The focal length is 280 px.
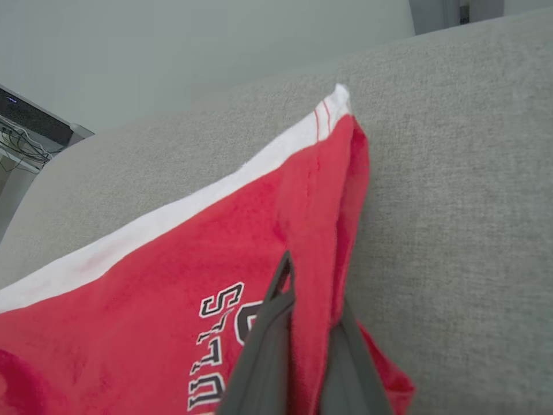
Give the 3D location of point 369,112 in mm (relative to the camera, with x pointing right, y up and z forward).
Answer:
(55, 56, 164)

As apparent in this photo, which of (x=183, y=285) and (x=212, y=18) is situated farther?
(x=212, y=18)

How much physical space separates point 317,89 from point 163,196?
14.7 cm

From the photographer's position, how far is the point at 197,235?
6.42 inches

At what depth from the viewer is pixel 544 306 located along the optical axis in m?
0.09

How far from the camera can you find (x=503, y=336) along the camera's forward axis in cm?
9.8

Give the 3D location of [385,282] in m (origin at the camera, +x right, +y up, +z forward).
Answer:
(0.049, -0.034, 0.124)

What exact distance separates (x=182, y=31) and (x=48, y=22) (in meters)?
0.27

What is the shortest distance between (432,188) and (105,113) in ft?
2.86

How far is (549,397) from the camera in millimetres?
85

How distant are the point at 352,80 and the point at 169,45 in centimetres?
46.2

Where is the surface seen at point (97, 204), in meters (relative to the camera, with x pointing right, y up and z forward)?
(-0.179, 0.003, 0.298)

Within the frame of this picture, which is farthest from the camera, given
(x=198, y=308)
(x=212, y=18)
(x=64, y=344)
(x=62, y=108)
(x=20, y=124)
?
(x=20, y=124)

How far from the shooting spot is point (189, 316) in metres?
0.15

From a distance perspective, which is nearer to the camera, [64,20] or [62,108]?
[64,20]

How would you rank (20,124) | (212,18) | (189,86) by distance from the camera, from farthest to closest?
(20,124)
(189,86)
(212,18)

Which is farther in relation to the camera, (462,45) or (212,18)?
(212,18)

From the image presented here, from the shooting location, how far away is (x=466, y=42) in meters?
0.15

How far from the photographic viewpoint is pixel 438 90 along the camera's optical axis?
0.15 metres

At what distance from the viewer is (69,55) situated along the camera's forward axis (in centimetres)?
60.0

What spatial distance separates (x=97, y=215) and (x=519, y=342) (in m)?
0.32

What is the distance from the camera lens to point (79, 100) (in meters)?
0.75

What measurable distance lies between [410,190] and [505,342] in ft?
0.23
